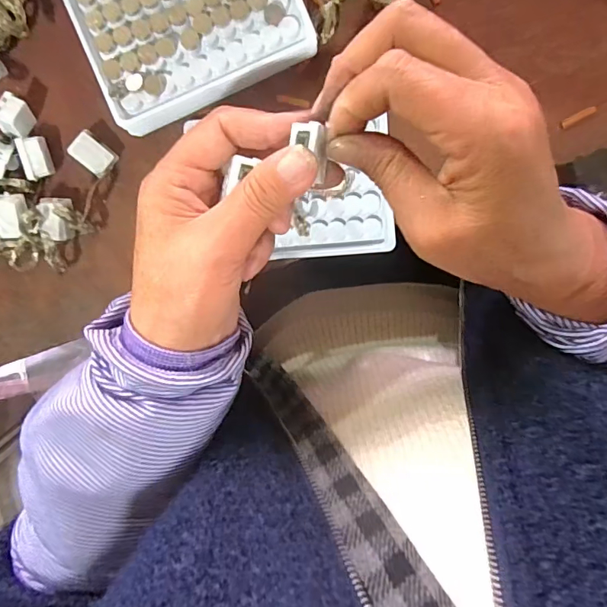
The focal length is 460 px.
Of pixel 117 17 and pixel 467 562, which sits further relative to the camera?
pixel 117 17

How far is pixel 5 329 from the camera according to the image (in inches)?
12.61

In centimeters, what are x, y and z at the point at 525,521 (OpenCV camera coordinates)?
(9.1, 8.7, 20.9)

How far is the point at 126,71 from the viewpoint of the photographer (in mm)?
258

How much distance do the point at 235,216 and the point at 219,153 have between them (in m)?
0.04

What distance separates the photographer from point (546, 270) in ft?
0.68

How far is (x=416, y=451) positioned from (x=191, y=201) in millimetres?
173

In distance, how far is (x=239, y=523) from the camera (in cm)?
22.2

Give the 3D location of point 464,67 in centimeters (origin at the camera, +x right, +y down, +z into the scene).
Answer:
(6.1, -9.0, 16.9)

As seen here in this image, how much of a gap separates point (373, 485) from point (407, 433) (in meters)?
0.04

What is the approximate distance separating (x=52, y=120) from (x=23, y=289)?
11.8 centimetres

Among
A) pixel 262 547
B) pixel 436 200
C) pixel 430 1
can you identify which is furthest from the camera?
pixel 430 1

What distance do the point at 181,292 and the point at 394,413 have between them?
0.15 metres

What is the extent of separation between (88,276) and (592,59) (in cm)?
36.0

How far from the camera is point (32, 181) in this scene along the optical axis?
284 millimetres

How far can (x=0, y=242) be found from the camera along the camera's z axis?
11.22 inches

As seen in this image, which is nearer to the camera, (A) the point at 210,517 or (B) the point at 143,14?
(A) the point at 210,517

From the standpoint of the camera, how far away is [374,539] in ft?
0.73

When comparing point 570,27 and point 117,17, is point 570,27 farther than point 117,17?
Yes

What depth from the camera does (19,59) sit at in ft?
0.93

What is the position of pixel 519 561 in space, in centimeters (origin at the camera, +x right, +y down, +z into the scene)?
(8.4, 9.9, 19.9)

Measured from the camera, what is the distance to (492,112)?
0.525ft

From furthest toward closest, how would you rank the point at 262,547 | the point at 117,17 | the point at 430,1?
1. the point at 430,1
2. the point at 117,17
3. the point at 262,547
